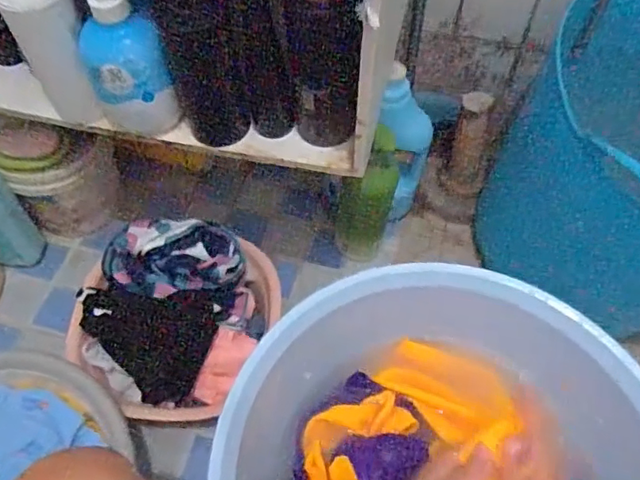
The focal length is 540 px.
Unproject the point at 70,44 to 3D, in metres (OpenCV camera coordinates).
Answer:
(-0.256, -0.200, 0.549)

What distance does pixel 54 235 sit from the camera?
915mm

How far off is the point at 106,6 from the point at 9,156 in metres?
0.418

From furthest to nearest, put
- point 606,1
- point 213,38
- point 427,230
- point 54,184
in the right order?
point 427,230
point 54,184
point 606,1
point 213,38

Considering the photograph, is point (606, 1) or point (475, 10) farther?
point (475, 10)

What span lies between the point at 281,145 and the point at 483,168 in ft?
1.592

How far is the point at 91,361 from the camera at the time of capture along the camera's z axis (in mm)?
732

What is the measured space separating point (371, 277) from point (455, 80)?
549mm

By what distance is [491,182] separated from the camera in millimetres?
952

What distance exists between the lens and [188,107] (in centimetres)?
58.9

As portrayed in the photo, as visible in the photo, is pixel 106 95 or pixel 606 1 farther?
pixel 606 1

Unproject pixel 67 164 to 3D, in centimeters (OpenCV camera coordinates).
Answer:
(-39.3, -11.7, 83.2)

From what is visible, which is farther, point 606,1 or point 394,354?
point 606,1

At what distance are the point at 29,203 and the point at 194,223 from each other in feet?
1.047

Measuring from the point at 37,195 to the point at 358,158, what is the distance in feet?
1.842

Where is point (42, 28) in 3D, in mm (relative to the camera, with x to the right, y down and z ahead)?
(-278, -212, 537)

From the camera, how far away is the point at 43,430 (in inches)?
27.51

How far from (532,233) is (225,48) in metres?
0.612

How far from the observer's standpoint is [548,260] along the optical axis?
35.80 inches

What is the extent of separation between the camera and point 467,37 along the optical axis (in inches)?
35.60

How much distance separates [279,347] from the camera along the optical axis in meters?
0.506

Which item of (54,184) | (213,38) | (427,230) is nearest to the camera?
(213,38)

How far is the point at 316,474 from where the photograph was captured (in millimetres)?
527
